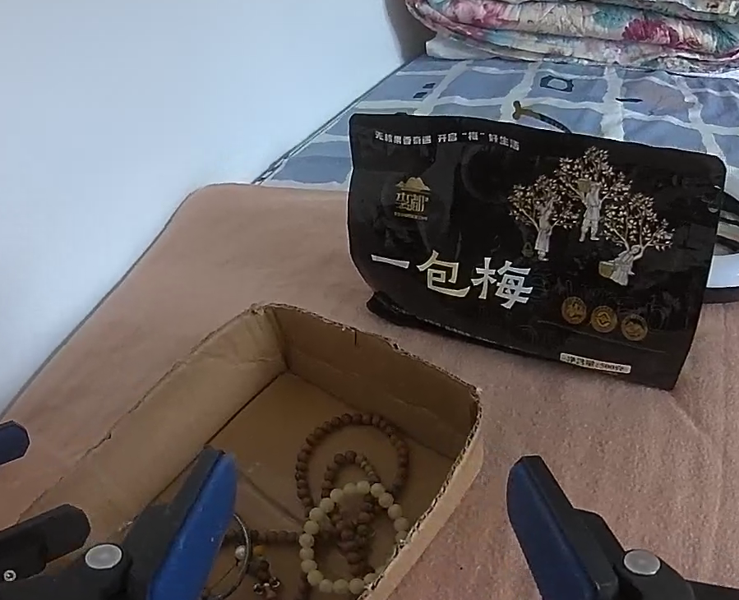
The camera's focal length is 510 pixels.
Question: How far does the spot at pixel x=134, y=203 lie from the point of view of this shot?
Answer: From where the picture was taken, the spot at pixel x=134, y=203 is about 0.511 m away.

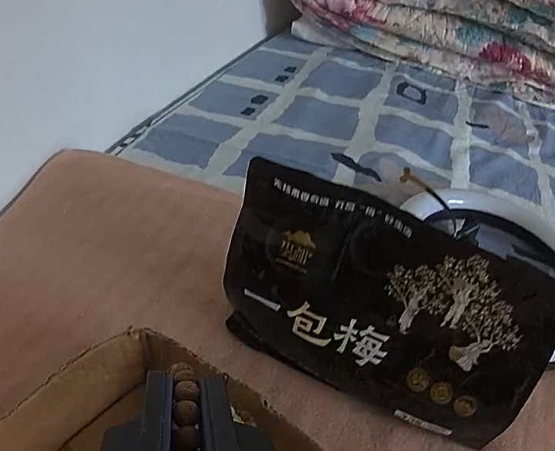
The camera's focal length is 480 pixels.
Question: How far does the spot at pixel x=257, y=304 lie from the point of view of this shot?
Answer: From where the picture was taken, the spot at pixel x=257, y=304 is about 0.341 m away.

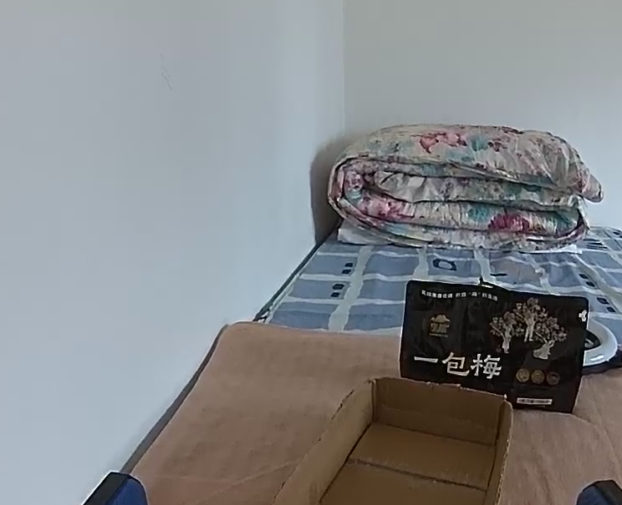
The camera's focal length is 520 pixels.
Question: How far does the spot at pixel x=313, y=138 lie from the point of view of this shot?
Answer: From where the picture was taken, the spot at pixel x=313, y=138 is about 1.381 m away.

